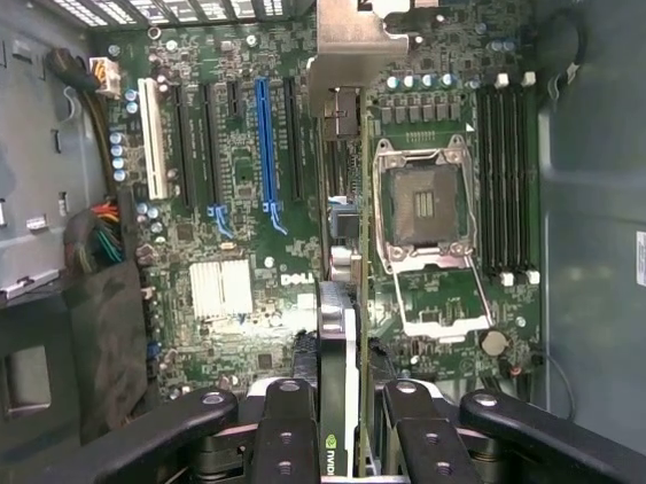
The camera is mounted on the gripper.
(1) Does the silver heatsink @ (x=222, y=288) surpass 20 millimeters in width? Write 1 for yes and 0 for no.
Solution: 1
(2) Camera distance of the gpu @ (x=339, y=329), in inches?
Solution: Around 5.3 inches
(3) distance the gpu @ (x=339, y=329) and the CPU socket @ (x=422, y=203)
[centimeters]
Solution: Around 22.7 centimeters
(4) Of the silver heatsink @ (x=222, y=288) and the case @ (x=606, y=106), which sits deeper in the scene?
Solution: The silver heatsink
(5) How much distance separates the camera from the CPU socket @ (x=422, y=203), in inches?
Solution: Around 13.6 inches
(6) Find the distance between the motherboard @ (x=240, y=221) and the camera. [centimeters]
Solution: Around 34.1 centimeters
